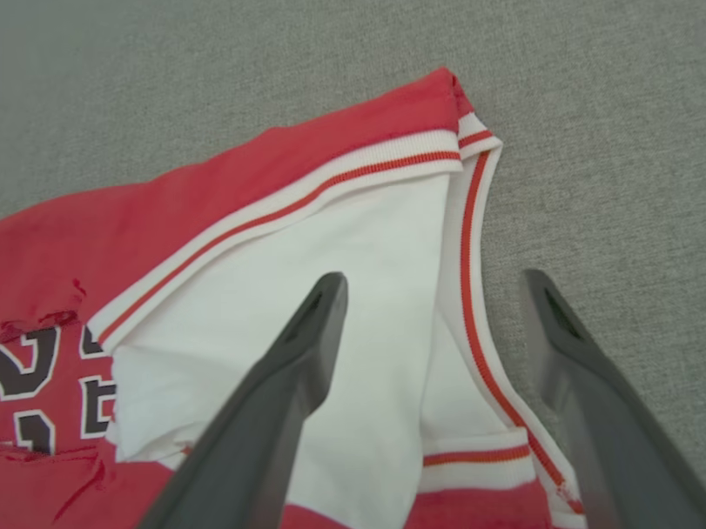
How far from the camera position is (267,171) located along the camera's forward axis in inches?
7.01

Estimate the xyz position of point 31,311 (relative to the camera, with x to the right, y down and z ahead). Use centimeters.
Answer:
(-14.9, 2.2, 22.0)

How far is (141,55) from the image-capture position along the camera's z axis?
0.265 meters

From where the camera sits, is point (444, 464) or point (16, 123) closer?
point (444, 464)

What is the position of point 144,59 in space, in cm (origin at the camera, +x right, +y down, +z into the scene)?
(-12.1, -12.0, 26.3)

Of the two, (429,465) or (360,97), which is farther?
(360,97)

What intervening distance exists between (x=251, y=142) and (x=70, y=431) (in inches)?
5.93

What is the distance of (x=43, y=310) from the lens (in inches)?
8.56

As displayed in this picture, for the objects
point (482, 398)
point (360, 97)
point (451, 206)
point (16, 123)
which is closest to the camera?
point (482, 398)

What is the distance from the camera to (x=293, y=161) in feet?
0.568

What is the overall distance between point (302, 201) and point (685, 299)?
139 mm

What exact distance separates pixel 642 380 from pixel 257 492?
127 millimetres

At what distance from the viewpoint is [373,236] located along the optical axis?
0.503 feet

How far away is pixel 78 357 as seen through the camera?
0.214 meters

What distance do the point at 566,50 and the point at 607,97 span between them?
0.029 m

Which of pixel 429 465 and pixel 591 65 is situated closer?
pixel 429 465

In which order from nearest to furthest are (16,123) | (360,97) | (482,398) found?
1. (482,398)
2. (360,97)
3. (16,123)

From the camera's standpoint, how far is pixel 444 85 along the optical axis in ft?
0.528

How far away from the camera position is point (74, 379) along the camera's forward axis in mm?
212

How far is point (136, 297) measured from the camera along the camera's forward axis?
0.182 m

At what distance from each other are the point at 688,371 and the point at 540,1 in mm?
165

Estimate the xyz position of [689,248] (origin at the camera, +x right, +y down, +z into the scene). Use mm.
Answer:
(115, -5, 132)

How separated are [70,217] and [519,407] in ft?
0.721
